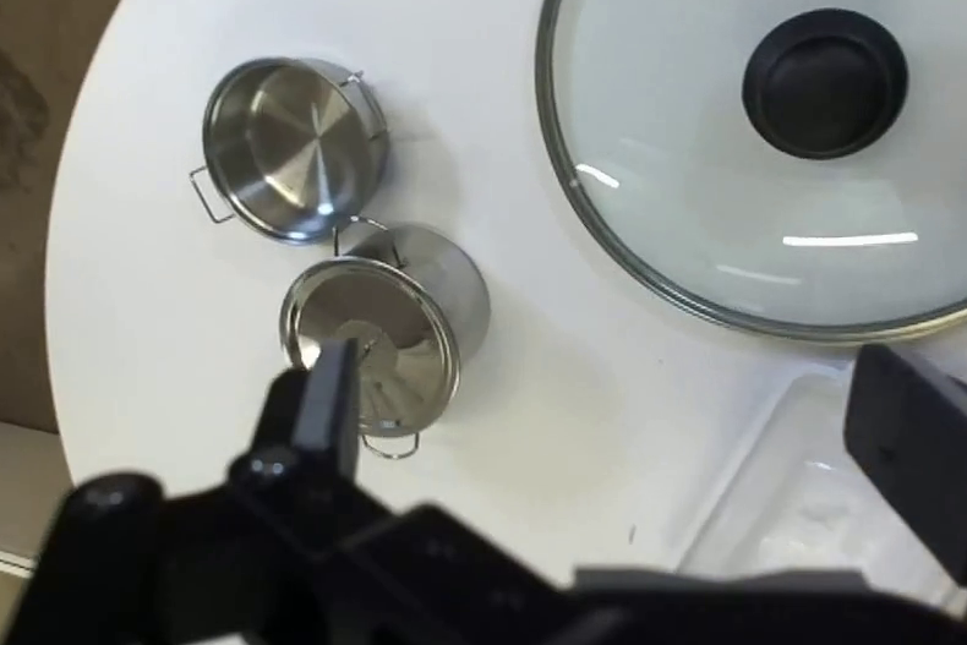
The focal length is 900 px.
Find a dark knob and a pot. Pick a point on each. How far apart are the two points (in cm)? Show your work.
Dark knob: at (825, 83), depth ≈ 34.6 cm
Pot: at (291, 120), depth ≈ 48.9 cm
Gap across the image ≈ 22.8 cm
Depth gap = 48.9 − 34.6 = 14.3 cm
Total distance = √(gap across the image² + depth gap²) = √(22.8² + 14.3²) = 26.9 cm
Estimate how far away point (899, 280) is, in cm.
41.1
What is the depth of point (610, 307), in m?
0.472
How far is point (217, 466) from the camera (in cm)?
63.5
